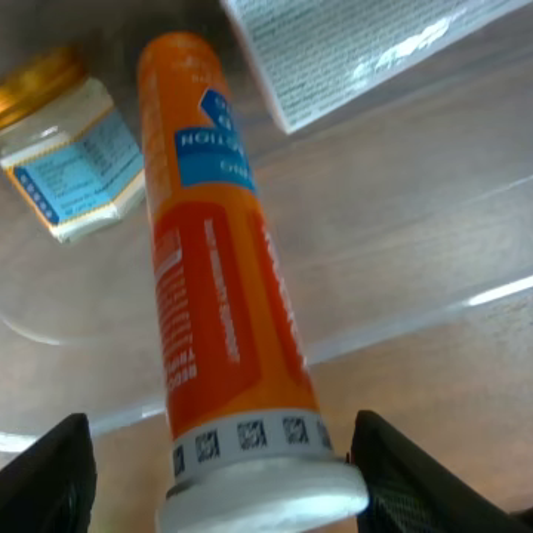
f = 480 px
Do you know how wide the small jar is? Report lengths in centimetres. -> 3.7
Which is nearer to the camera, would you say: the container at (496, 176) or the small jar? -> small jar
